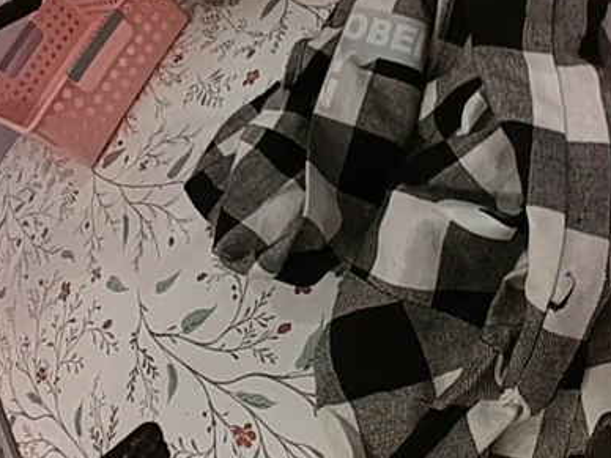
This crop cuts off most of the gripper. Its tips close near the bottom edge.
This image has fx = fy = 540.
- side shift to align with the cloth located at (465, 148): Right by 4.1cm.
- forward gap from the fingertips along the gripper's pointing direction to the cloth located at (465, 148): 15.6cm.
